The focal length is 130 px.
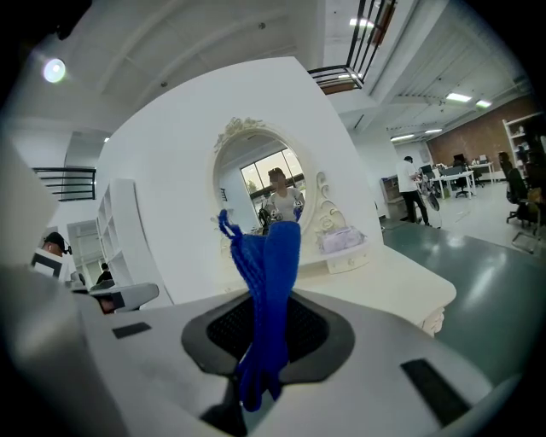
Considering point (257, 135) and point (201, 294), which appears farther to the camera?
point (201, 294)

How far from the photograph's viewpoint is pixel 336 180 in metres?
0.518

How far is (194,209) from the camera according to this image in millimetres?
672

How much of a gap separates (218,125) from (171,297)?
4.561 ft

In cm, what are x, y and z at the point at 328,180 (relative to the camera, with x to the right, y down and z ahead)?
(23.7, -17.6, 52.4)

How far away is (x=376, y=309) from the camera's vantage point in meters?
0.234

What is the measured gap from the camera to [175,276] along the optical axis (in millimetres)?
817

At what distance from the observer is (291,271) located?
0.087 metres

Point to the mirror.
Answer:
(270, 192)

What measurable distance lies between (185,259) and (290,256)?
928 mm

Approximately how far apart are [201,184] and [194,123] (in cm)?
42.5

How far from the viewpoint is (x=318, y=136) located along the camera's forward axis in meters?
0.516

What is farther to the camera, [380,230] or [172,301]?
[172,301]

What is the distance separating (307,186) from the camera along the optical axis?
53.3 centimetres

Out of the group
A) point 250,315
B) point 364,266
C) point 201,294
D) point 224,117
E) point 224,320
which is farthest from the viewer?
point 201,294

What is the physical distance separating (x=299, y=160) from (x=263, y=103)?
38.5 centimetres

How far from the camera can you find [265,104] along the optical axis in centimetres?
53.4

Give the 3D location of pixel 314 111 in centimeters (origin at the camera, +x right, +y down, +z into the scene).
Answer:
(20.1, -54.1, 50.8)
